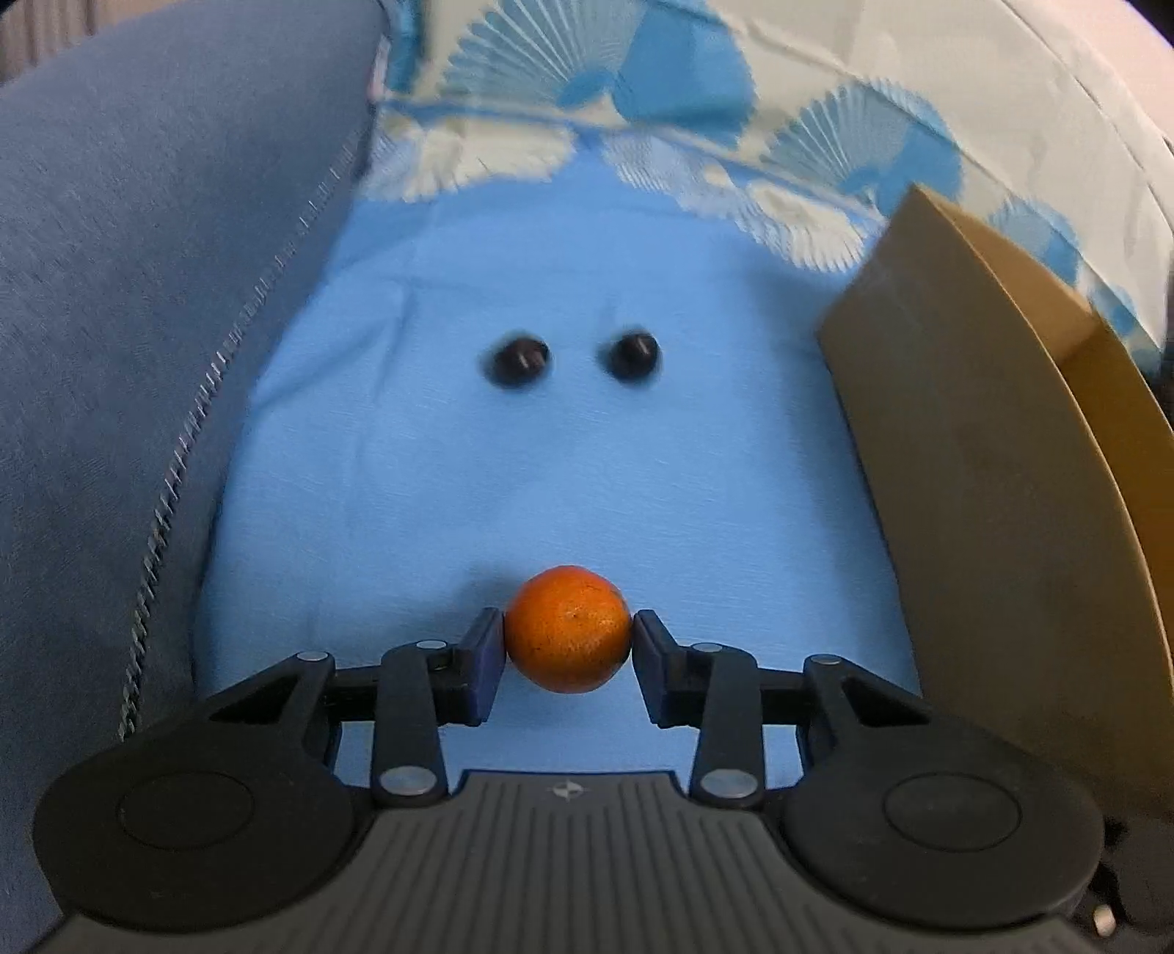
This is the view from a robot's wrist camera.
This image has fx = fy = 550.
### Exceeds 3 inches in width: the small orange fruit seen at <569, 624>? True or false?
False.

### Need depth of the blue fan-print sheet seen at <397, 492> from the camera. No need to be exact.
8 inches.

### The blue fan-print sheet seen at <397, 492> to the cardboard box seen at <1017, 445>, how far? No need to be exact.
11 inches.

